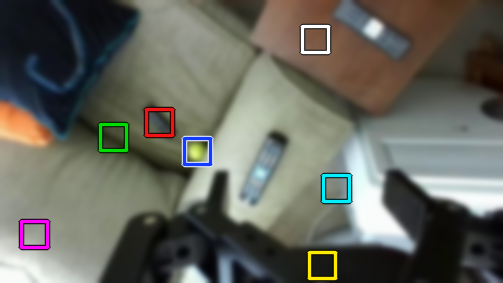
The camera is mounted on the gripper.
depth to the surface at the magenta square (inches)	29
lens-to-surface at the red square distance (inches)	39
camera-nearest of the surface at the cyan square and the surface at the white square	surface at the white square
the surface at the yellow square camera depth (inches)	3
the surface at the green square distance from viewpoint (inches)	42
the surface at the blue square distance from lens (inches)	39
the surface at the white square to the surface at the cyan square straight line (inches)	39
